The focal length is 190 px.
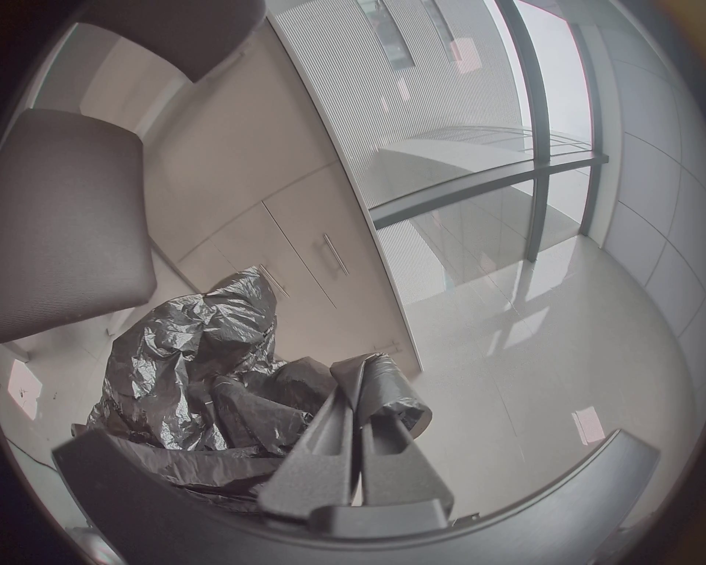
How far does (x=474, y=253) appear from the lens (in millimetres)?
1185

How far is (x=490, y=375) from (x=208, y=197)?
150.6 centimetres

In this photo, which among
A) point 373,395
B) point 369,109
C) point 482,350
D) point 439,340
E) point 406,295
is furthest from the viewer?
point 406,295

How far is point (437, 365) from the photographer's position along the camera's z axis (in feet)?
3.588

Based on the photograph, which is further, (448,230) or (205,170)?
(448,230)

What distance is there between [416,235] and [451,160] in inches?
17.73

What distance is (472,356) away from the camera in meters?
1.031

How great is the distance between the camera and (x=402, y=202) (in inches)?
35.77

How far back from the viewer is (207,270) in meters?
0.556

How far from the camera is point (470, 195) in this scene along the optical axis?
854mm

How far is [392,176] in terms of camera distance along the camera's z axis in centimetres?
83.4

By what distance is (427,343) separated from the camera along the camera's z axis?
4.058 ft

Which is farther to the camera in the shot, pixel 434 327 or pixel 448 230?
pixel 434 327

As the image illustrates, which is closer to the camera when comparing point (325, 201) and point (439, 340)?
point (325, 201)

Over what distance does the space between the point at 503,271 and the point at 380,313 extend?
1.295 metres

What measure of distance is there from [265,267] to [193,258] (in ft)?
0.866

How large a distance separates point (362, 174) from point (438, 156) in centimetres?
38.8

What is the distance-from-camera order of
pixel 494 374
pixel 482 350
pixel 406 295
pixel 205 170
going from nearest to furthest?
pixel 205 170
pixel 494 374
pixel 482 350
pixel 406 295

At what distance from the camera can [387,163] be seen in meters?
0.793

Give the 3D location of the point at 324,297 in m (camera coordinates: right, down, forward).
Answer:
(-0.100, 0.052, 0.669)

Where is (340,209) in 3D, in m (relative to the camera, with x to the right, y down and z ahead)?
(-0.032, -0.189, 0.469)

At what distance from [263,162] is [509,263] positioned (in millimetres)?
1735

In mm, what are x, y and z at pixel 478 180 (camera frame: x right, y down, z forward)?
(660, -536, 811)
